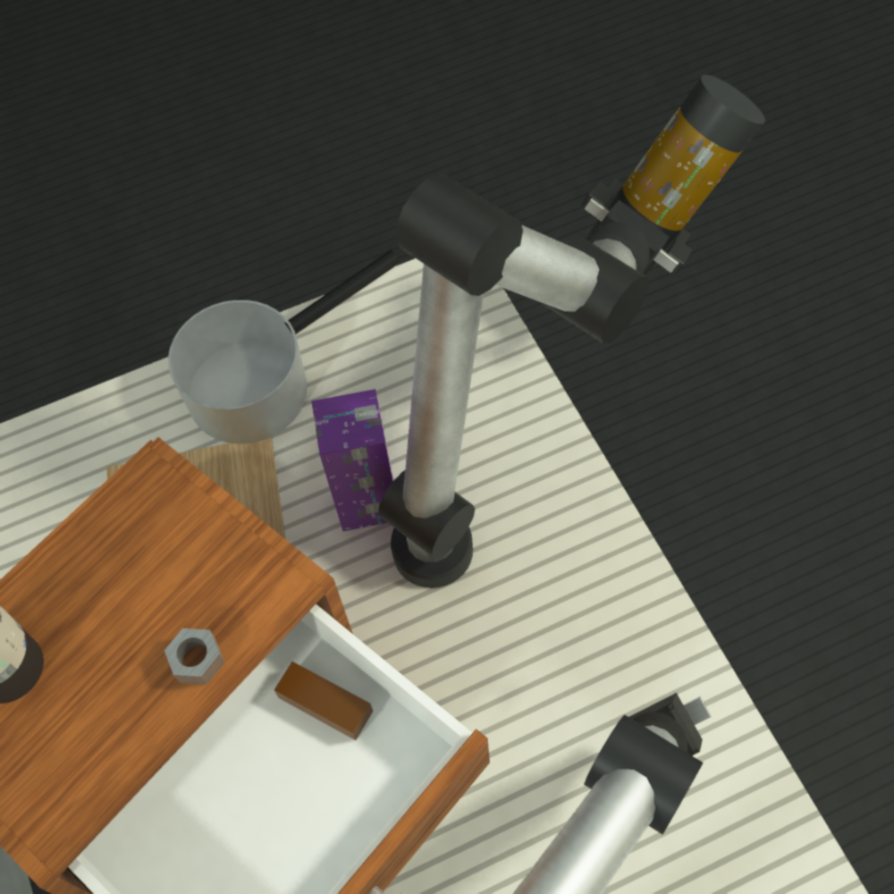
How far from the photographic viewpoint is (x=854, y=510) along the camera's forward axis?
2.455 m

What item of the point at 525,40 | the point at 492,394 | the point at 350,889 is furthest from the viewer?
the point at 525,40

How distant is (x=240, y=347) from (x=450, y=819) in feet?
2.326

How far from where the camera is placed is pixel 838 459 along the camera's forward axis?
251.2 cm

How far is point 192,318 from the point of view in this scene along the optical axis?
1.605 meters

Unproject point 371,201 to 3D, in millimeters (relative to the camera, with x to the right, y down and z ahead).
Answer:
(-182, -592, 2915)

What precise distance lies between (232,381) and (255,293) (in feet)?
3.862

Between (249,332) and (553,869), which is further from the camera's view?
(249,332)

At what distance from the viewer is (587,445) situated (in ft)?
5.219

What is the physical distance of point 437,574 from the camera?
1475mm

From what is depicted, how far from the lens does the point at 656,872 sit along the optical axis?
1.328m

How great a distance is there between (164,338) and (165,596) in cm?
183.7

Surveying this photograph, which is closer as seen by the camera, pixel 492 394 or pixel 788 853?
pixel 788 853

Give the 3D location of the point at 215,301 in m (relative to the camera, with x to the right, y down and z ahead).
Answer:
(-0.536, -0.336, 2.795)

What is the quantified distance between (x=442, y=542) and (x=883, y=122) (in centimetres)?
208.8

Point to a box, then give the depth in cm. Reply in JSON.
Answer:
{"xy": [353, 456], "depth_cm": 138.6}

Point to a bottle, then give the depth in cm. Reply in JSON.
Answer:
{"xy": [690, 156], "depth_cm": 136.4}

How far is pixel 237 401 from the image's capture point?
5.400 ft

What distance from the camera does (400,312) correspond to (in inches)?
67.34
